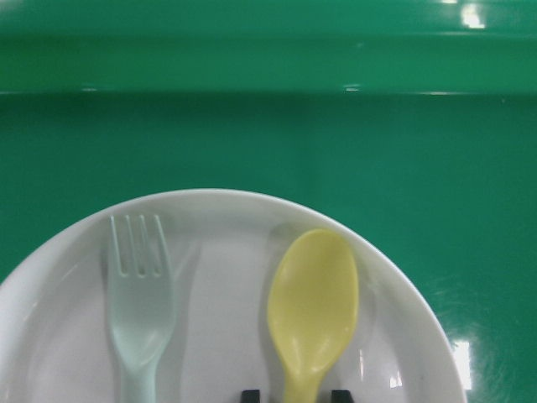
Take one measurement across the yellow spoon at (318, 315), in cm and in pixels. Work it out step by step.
Physical size ≈ 3.4 cm
Edges: (267, 315), (357, 315)
Size in pixels = 357 - 267 = 90 px
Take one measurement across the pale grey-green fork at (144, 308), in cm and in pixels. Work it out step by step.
Physical size ≈ 2.7 cm
Edges: (106, 308), (175, 308)
Size in pixels = 175 - 106 = 69 px
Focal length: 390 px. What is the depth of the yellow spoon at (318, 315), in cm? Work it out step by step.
Depth = focal length × physical size / size in pixels = 390 × 3.4 / 90 = 14.7 cm
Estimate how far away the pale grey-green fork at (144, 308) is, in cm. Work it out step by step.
Depth = focal length × physical size / size in pixels = 390 × 2.7 / 69 = 15.3 cm
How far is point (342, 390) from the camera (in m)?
0.15
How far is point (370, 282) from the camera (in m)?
0.15
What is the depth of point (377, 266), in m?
0.15
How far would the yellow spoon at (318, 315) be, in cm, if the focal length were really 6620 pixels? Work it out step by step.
Depth = focal length × physical size / size in pixels = 6620 × 3.4 / 90 = 250.1 cm
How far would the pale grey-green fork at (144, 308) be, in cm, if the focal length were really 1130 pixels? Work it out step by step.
Depth = focal length × physical size / size in pixels = 1130 × 2.7 / 69 = 44.2 cm
